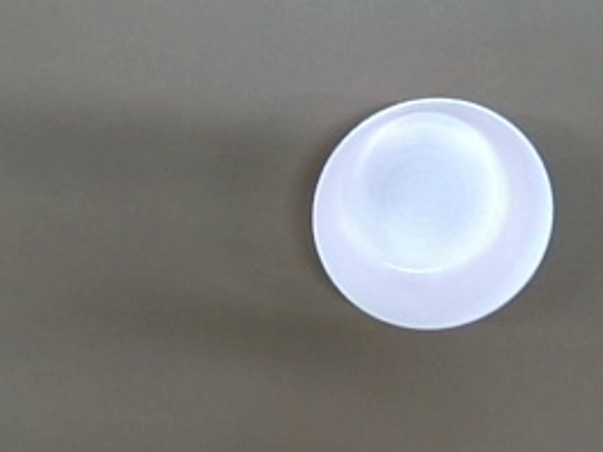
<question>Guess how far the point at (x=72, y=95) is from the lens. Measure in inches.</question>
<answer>18.7in.</answer>
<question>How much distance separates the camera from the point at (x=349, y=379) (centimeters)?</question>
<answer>51.9cm.</answer>
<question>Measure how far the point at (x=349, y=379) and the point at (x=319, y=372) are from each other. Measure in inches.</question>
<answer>0.7in.</answer>
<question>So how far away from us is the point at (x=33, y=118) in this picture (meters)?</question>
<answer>0.477m.</answer>
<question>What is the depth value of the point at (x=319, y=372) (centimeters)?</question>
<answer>51.7cm.</answer>
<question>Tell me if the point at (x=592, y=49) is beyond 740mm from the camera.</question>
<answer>No.</answer>
